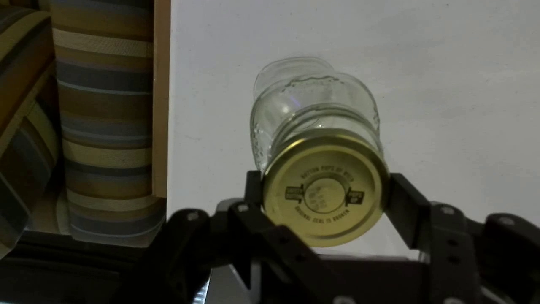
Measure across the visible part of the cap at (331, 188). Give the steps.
True span ≈ 6.2 cm
Endpoints: (278, 154), (378, 219)
Span in the image = √((378 - 278)² + (219 - 154)²) = 119 px
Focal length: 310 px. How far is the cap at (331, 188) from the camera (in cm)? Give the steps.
Depth = focal length · true span / span in the image = 310 · 6.2 / 119 = 16.2 cm
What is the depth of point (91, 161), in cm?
39.0
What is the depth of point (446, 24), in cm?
29.5
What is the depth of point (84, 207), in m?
0.418
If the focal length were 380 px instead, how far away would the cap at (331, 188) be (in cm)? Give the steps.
Depth = focal length · true span / span in the image = 380 · 6.2 / 119 = 19.8 cm
